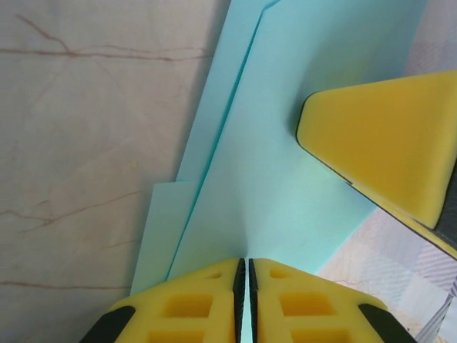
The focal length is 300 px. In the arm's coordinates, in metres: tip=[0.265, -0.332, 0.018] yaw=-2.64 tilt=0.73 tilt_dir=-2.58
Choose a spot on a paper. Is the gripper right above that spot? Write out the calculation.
Paper: at (271, 202)
Going straight down, the gripper lands at: (239, 269)
Error right in the picture ≈ 0.014 m
Error up in the picture ≈ 0.019 m
Picture right, in the arm's axes = (cos(yaw), sin(yaw)) = (cos(-2.64), sin(-2.64)) = (-0.877, -0.481)
Picture up, in the arm's axes = (-sin(yaw), cos(yaw)) = (0.481, -0.877)
Move = error right × picture right + error up × picture up = 0.014 × (-0.877, -0.481) + 0.019 × (0.481, -0.877) = (-0.003, -0.023) m
Goal = tip + move = (0.265, -0.332) + (-0.003, -0.023) = (0.262, -0.355) m
Distance to move = √((-0.003)² + (-0.023)²) = 0.023 m
Lined up (within 0.02 m)? 0.023 ≥ 0.02, so no
